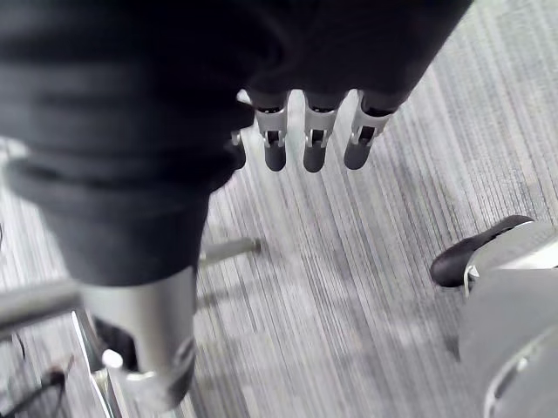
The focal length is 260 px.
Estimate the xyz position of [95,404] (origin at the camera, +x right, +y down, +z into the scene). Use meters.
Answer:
(-0.579, 0.605, 0.847)

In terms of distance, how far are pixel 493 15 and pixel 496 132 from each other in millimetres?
216

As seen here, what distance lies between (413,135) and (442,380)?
1.587 ft

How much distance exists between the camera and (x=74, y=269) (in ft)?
0.219

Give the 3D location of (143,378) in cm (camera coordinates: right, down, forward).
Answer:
(-4.6, 5.7, 9.3)

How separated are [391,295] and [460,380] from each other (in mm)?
198

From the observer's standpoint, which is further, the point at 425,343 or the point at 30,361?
the point at 30,361

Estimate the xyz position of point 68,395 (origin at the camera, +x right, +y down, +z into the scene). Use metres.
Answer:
(-0.703, 0.608, 0.889)

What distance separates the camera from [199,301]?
68.8 cm

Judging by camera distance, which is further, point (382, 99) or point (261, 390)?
point (261, 390)

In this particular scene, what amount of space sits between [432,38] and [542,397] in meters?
0.219

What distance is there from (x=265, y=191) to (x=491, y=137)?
1.460 ft

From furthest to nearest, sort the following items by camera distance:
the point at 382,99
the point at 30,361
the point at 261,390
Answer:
1. the point at 30,361
2. the point at 261,390
3. the point at 382,99

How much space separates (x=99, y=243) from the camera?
61mm

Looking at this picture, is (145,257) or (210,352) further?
(210,352)

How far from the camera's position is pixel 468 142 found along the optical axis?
0.482 m

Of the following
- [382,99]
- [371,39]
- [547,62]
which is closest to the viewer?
[371,39]

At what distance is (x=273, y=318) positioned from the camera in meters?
0.619

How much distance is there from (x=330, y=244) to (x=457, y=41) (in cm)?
45.2

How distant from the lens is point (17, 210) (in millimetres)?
900

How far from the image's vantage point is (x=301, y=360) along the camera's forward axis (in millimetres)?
599

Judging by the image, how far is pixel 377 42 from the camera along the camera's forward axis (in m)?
0.062

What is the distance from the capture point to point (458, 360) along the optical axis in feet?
1.642
